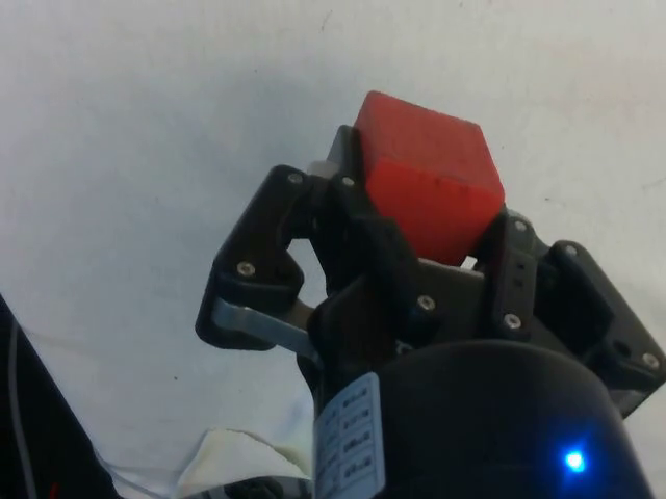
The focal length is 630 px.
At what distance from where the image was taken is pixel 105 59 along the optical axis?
41.3cm

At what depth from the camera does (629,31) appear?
392 millimetres

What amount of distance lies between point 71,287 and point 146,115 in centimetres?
19.4

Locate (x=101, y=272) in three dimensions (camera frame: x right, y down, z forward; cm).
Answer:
(-19.8, 1.0, 54.0)

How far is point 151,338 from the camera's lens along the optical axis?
0.59 meters

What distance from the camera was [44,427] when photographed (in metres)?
0.70

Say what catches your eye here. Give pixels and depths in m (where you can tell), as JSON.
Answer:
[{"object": "red cube", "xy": [432, 187]}, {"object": "white-clothed worktop", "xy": [147, 126], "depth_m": 0.445}]

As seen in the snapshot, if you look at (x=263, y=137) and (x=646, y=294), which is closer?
(x=263, y=137)

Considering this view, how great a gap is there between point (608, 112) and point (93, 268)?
41.6 cm

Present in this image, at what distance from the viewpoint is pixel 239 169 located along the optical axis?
0.47 m

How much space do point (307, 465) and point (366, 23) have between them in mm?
469

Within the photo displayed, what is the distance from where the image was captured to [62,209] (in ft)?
1.62

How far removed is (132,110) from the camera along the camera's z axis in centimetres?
43.7

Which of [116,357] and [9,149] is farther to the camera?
[116,357]

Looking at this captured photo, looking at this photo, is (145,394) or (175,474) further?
(175,474)

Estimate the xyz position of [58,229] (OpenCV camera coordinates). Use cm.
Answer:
(-22.0, -2.5, 50.9)

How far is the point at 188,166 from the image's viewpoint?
1.528 ft

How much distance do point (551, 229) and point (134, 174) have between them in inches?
12.59
